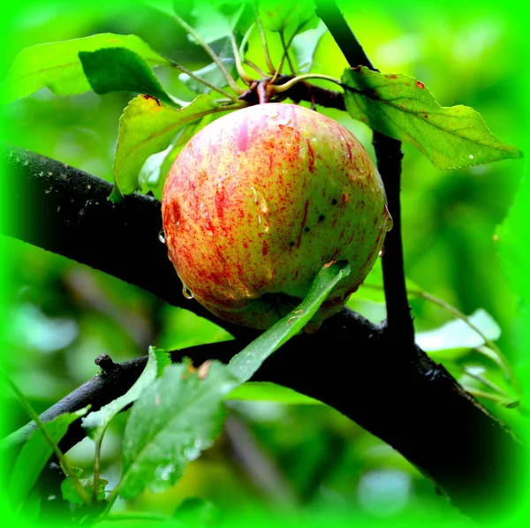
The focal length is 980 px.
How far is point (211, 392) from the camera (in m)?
0.246
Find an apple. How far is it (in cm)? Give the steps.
Position in the image: (271, 213)
Endpoints: (176, 269), (368, 156)
Apparent size = √((368 − 176)² + (269 − 156)²) = 223 px
True size ≈ 6.7 cm
Depth = focal length × true size / apparent size = 980 × 6.7 / 223 = 29.4 cm
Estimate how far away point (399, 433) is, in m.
0.386
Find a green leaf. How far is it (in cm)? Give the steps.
Position in the image: (421, 119)
Endpoints: (342, 80), (520, 156)
Apparent size = √((520 − 342)² + (156 − 80)²) = 194 px
True size ≈ 6.2 cm
Depth = focal length × true size / apparent size = 980 × 6.2 / 194 = 31.3 cm
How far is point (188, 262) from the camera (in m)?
0.303
